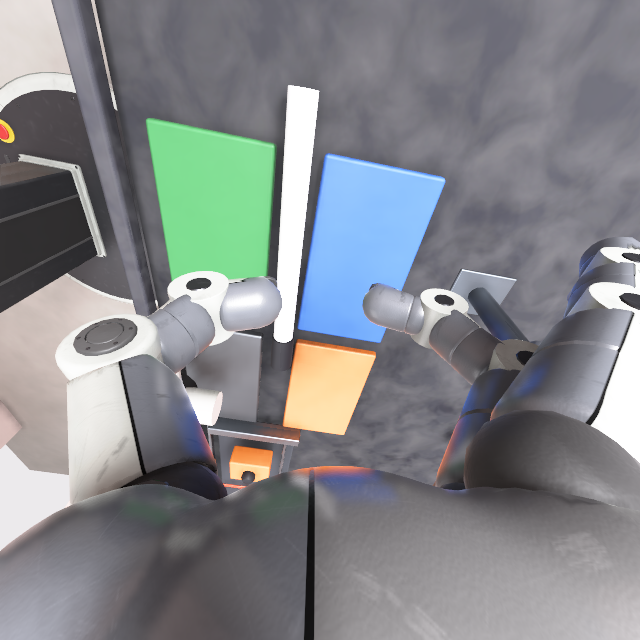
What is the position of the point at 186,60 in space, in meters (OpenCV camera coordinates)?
(-0.094, -0.183, 0.200)

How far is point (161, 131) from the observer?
0.22 metres

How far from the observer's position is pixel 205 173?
0.23 m

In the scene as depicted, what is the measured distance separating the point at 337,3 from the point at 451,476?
0.867 ft

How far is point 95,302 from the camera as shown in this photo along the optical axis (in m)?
1.27

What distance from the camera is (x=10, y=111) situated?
2.088 ft

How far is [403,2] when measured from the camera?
0.583ft

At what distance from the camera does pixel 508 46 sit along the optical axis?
0.613 ft

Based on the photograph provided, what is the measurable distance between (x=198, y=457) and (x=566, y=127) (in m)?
0.31

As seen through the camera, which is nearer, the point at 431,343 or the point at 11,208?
the point at 431,343

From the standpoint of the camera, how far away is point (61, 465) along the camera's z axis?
2.27 m

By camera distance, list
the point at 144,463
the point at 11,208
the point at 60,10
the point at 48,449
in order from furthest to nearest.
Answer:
the point at 48,449 → the point at 11,208 → the point at 60,10 → the point at 144,463

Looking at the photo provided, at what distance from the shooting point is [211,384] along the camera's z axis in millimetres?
393

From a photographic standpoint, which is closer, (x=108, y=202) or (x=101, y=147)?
(x=101, y=147)

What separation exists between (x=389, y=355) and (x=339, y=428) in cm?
16.0

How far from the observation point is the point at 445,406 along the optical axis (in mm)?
411

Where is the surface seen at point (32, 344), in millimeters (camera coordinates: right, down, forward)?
(-1480, 126, 1457)

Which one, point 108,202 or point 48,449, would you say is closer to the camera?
point 108,202

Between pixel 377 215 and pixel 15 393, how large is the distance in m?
2.46

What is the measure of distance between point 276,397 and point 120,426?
362 millimetres

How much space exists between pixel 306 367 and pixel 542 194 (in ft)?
0.96

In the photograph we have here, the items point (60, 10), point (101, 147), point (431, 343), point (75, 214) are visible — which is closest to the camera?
point (431, 343)

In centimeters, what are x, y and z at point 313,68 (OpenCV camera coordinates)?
(-0.5, -17.6, 19.8)
